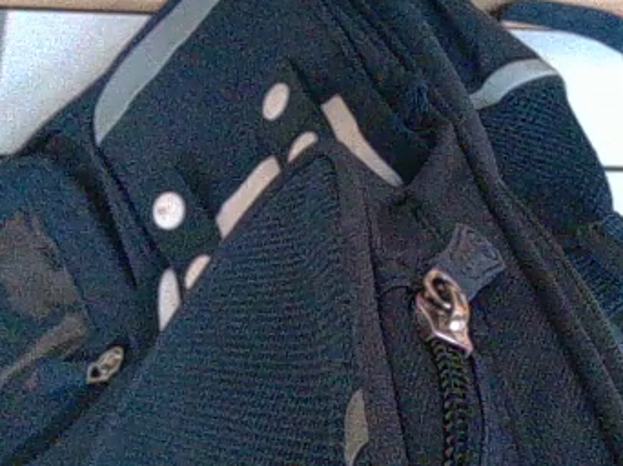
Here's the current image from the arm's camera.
What depth does the camera see pixel (40,455) at, in m? Just the number. Answer: 0.342
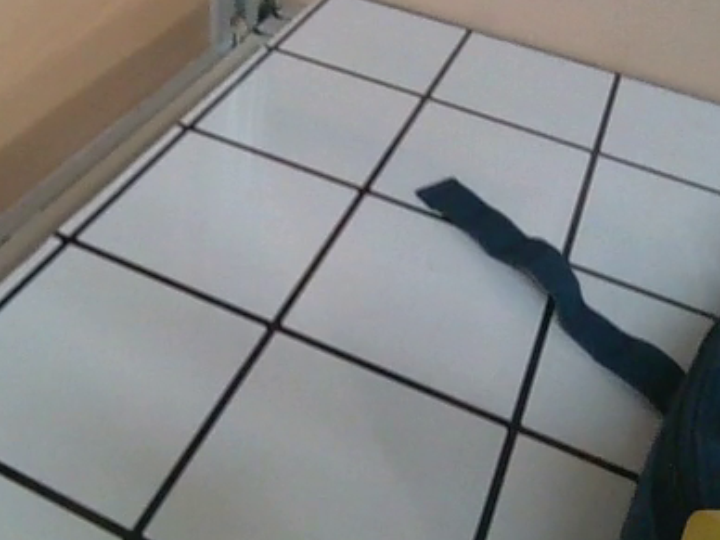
What depth does the camera see pixel (10,28) at, in m? Just the number. Answer: 0.336
